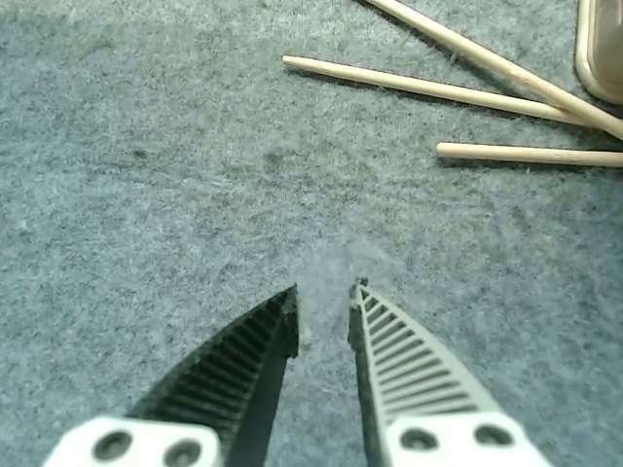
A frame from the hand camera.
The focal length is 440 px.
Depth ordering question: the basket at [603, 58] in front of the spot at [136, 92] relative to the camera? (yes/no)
yes
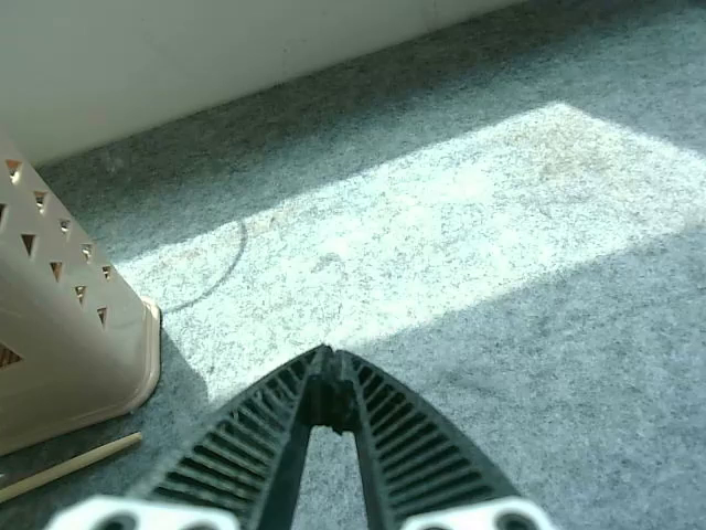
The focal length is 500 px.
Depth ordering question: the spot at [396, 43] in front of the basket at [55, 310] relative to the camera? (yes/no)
no
